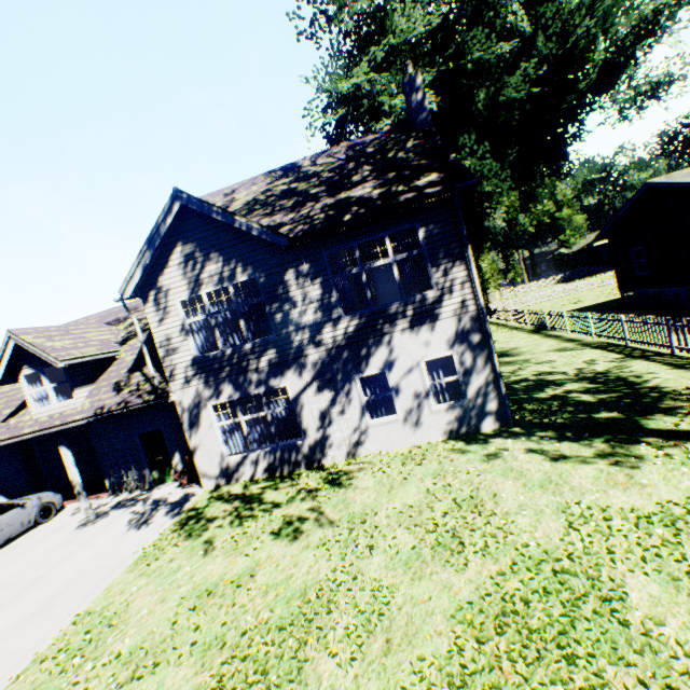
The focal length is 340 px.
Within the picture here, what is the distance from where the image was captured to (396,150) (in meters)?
12.2

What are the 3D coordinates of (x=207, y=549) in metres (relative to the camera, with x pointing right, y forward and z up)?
(-3.22, 8.09, -4.79)

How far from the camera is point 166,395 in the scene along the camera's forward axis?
11.2 m

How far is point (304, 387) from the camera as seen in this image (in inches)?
425

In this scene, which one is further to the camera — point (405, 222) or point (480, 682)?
point (405, 222)

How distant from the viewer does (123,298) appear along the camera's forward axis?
1085cm

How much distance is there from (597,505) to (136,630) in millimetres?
8438

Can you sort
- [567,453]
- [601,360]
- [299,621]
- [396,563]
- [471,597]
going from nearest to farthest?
[471,597]
[299,621]
[396,563]
[567,453]
[601,360]

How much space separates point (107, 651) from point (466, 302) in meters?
10.6

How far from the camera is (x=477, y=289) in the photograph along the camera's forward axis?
959 cm

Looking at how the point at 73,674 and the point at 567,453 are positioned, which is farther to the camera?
the point at 567,453

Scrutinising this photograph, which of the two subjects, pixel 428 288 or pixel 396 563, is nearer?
pixel 396 563

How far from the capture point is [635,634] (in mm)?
3924

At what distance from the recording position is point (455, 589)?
516 cm

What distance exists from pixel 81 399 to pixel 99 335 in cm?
303

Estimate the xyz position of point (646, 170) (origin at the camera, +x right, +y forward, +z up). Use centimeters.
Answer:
(5639, 6456, 3258)

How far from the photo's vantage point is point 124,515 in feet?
37.4

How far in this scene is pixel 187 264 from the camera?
10867 millimetres

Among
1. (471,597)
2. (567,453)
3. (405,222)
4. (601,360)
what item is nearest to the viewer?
(471,597)

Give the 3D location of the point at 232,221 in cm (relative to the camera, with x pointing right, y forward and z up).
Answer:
(-325, 995, 356)

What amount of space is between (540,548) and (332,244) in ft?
27.9

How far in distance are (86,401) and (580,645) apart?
14.7m

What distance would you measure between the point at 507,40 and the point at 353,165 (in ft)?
109
